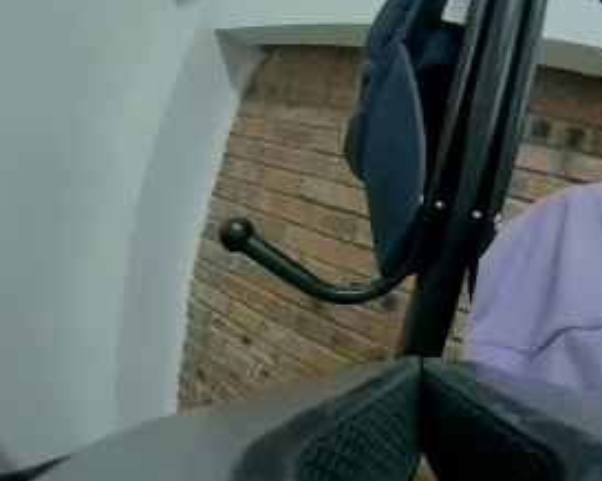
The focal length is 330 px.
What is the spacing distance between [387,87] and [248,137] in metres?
0.76

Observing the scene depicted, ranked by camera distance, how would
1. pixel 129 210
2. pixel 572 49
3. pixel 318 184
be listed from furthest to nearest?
pixel 129 210, pixel 318 184, pixel 572 49

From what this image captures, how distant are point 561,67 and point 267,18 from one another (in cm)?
63.6

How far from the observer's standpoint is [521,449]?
5.8 cm

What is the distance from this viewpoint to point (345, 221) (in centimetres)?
71.3

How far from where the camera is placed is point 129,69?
770mm

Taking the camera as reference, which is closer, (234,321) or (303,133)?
(303,133)

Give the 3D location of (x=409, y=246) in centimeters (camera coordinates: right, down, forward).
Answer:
(6.4, 0.4, 19.4)

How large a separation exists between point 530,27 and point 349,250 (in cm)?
57.2

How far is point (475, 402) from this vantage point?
7.6 cm

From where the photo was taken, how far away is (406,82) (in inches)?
6.66

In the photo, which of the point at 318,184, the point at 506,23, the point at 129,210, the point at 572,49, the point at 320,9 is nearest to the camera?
the point at 506,23

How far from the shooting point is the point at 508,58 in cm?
16.7

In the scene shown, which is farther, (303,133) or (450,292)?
(303,133)

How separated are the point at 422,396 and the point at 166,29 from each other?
99.7 centimetres

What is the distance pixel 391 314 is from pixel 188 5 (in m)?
0.93

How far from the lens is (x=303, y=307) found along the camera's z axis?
765 mm

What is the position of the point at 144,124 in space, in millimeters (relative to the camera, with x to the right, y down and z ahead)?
(-404, -277, 823)

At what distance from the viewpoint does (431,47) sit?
0.663ft

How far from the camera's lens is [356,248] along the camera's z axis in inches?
27.41

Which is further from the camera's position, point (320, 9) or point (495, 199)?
point (320, 9)

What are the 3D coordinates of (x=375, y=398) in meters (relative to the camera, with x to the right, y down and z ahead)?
(0.018, 0.043, 0.085)

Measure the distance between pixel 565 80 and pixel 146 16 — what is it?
0.99 meters
